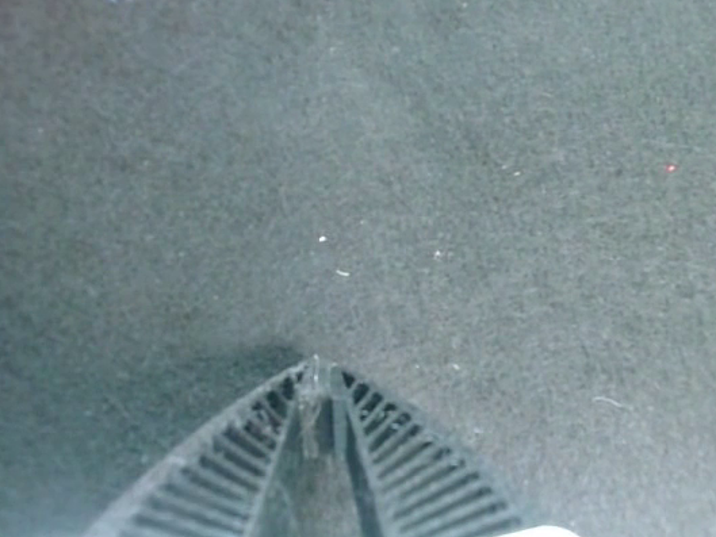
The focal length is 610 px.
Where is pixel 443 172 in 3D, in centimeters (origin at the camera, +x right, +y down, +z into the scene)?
(2.1, -2.4, 15.1)

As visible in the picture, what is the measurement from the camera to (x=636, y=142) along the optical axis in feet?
0.520

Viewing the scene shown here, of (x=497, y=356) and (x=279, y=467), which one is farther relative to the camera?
(x=497, y=356)

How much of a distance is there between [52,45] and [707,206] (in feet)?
0.544

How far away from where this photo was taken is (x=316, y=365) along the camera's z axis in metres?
0.135

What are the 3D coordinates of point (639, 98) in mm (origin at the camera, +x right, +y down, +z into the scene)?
(74, -45, 161)

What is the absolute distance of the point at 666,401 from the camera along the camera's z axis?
14.8 centimetres

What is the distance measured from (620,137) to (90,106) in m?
0.130

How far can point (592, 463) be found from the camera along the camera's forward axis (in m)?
0.143

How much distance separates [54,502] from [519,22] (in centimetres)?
15.7

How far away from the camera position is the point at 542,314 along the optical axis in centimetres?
14.8

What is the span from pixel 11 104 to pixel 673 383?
0.555 feet

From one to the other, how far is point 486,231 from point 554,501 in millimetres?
66

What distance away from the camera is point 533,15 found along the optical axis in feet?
0.528

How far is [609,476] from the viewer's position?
0.470ft

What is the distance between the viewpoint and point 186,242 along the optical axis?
141 mm

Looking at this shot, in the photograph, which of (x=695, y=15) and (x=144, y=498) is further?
(x=695, y=15)

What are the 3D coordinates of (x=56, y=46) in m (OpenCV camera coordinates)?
(-0.069, -0.051, 0.144)

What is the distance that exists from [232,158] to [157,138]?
17mm

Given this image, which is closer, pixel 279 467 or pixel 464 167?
pixel 279 467

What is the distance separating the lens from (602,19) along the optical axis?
16.3 centimetres
